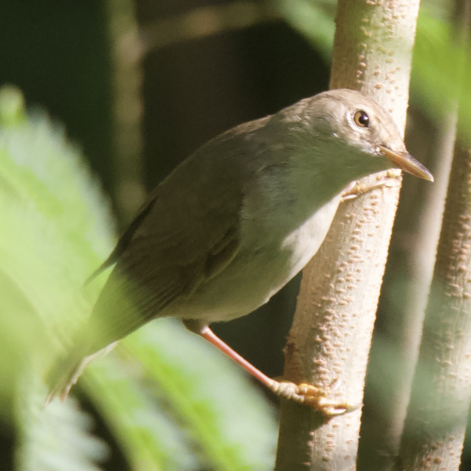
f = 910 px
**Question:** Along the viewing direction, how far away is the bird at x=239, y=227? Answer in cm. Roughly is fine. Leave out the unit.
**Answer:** 25

